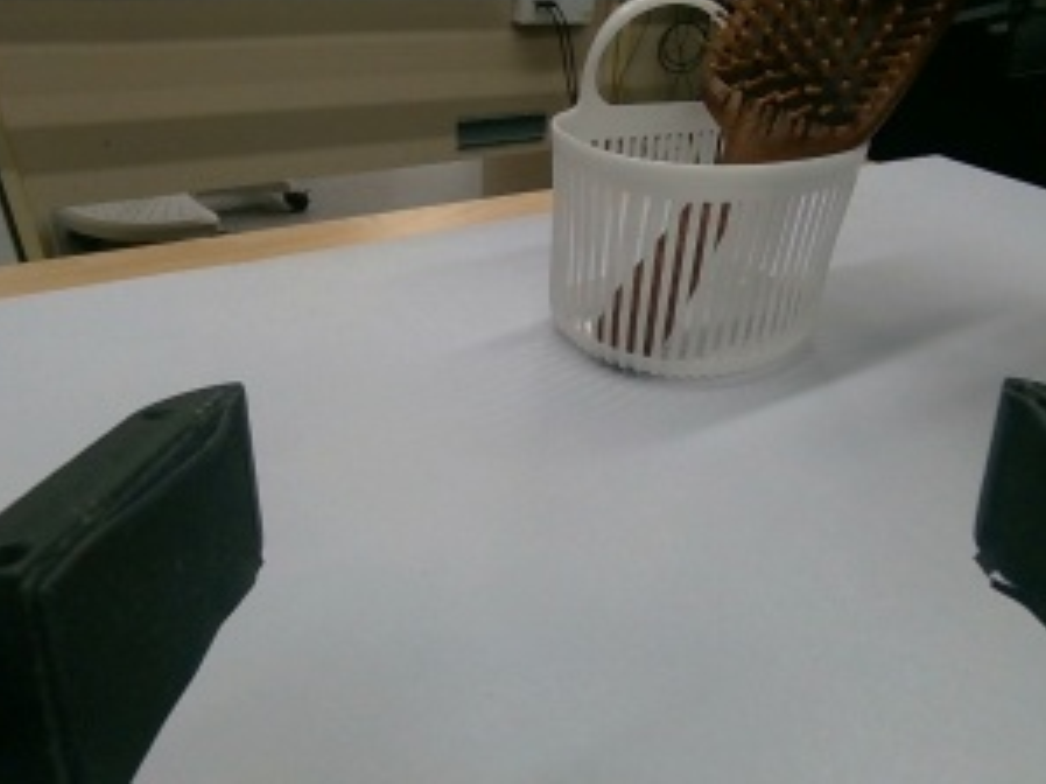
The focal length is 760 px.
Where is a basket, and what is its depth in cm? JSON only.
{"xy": [690, 239], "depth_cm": 27.9}
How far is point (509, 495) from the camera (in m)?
0.251
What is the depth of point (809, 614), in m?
0.213
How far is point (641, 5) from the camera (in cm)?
31.1
